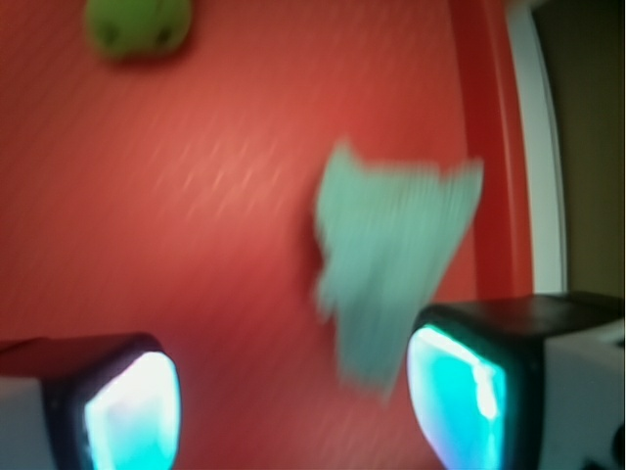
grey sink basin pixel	no grey sink basin in view
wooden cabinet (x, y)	no wooden cabinet in this image
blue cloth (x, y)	<391, 264>
